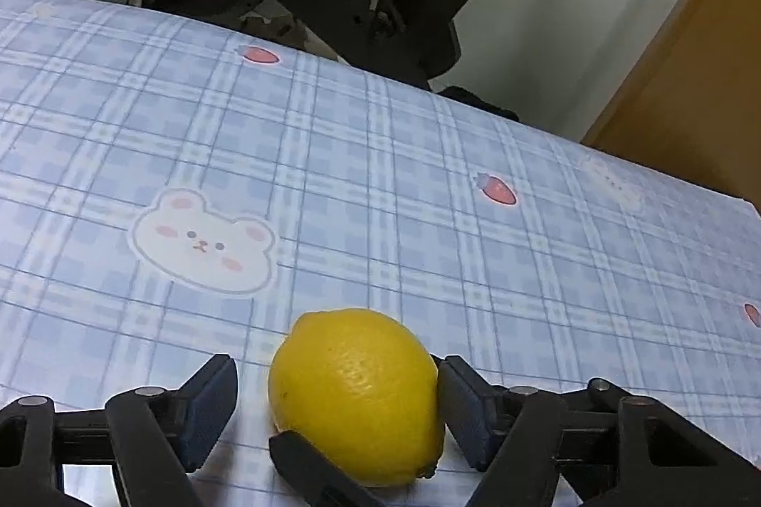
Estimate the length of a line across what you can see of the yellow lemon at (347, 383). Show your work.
Physical size: about 5.9 cm
Endpoints: (282, 341), (443, 445)
Size in pixels = sqrt((443 - 282)^2 + (445 - 341)^2) = 192 px
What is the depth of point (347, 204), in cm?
27.3
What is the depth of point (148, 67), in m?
0.298
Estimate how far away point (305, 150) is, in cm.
29.0
